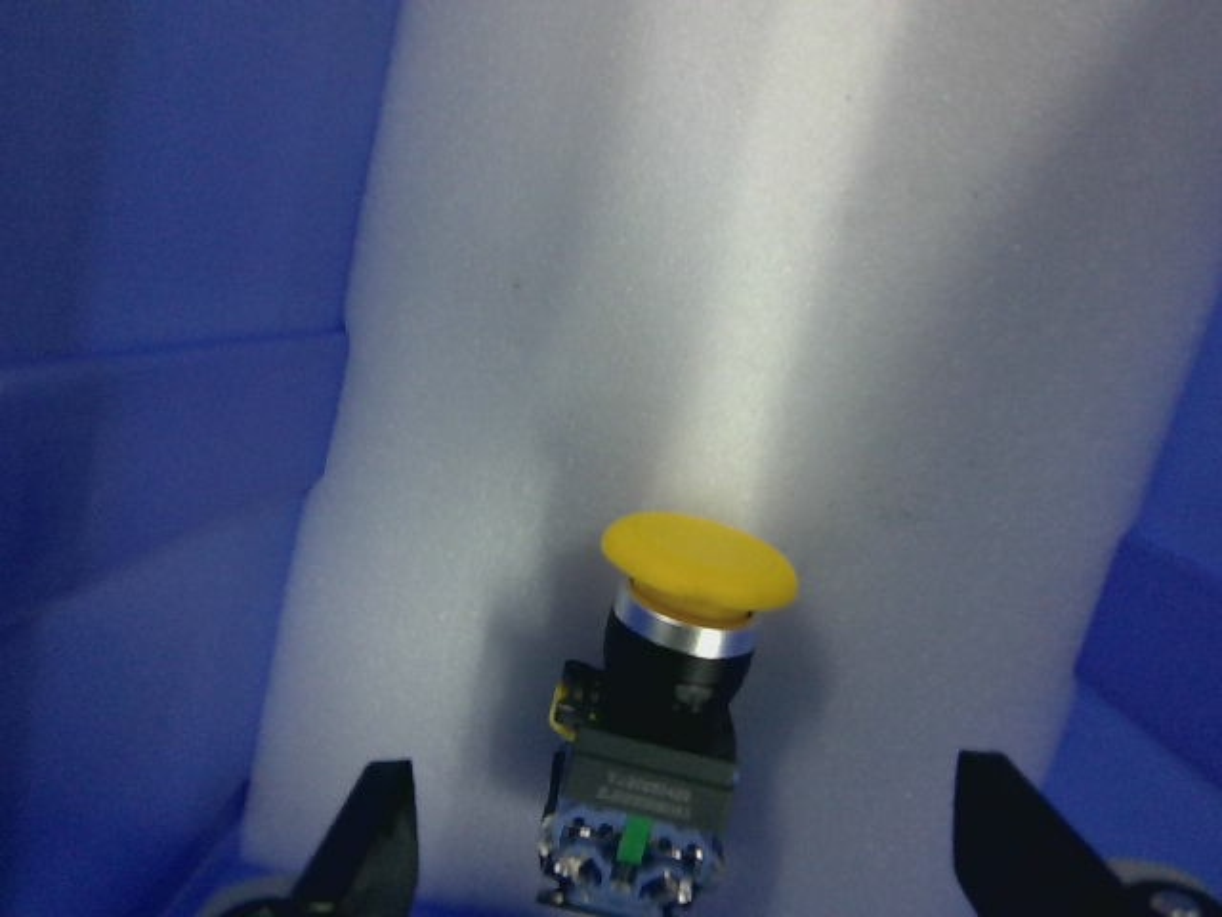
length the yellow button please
about 4.2 cm
